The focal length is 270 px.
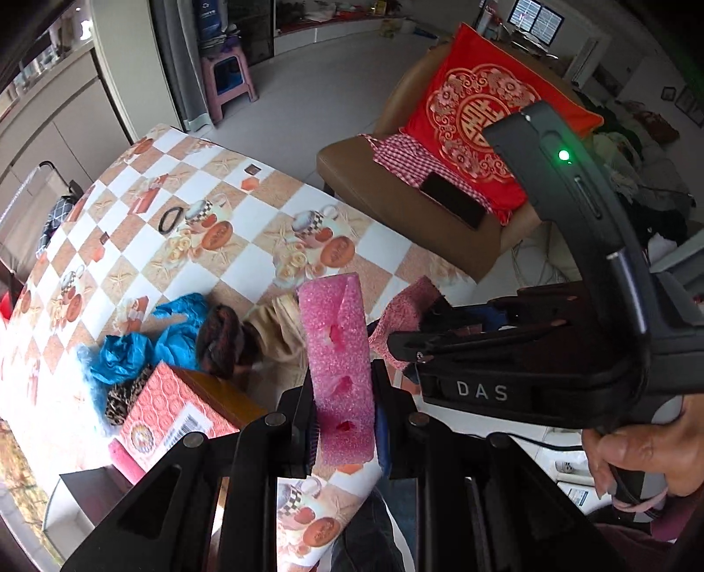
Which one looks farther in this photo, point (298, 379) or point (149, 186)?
point (149, 186)

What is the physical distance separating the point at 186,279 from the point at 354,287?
32.4 centimetres

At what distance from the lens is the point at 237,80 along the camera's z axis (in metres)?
1.11

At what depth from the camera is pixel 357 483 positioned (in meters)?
0.26

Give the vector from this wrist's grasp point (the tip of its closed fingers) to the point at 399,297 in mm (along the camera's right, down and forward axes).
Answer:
(33, -37, 31)

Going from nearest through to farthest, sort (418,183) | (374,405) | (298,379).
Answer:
1. (374,405)
2. (298,379)
3. (418,183)

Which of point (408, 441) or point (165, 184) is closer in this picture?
point (408, 441)

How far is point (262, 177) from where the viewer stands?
1.278 feet

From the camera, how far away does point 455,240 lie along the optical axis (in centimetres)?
52.4

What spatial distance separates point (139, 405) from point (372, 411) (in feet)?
0.53

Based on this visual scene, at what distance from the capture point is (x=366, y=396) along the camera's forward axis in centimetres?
8.6

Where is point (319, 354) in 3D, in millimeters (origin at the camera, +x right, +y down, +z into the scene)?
(-8, 17, 83)

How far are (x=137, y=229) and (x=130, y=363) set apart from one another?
23.6 centimetres

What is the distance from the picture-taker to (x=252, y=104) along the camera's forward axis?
1.28m

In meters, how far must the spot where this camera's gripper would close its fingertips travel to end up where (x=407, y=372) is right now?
0.06

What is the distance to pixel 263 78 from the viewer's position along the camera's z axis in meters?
1.40

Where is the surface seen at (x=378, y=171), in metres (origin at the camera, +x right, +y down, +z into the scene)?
(0.075, -0.293, 0.564)

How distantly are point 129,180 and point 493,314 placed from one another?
610 mm

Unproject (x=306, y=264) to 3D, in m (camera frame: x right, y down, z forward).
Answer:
(-0.051, -0.047, 0.349)

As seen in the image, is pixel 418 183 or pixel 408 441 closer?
pixel 408 441

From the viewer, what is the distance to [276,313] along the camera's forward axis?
28.1 cm

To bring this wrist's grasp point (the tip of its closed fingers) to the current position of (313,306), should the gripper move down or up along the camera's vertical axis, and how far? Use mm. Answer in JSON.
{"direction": "up", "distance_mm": 33}

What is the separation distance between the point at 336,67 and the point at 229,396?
2.35 meters

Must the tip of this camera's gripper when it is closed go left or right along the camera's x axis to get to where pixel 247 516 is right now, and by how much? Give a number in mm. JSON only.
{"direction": "left", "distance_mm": 21}

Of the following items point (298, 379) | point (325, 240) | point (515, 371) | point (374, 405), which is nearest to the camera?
point (515, 371)

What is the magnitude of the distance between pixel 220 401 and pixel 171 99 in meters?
1.53

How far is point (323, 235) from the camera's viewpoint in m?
0.37
